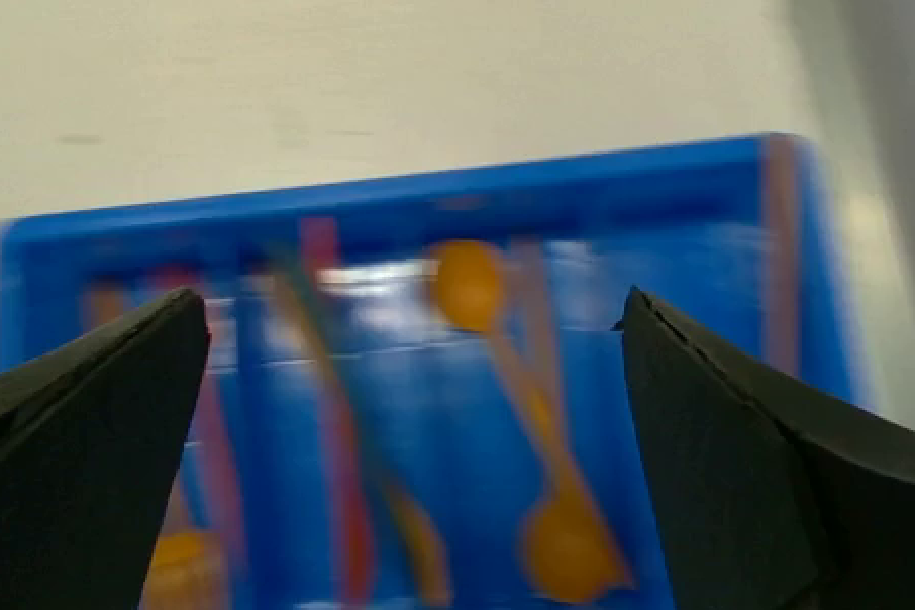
For this image, determine the depth of the blue tray @ (663,221). A rough figure will do. Answer in a sentence.
=> The depth is 408 millimetres.
Before grasping the blue tray @ (663,221), should you move the gripper right?
=> Yep
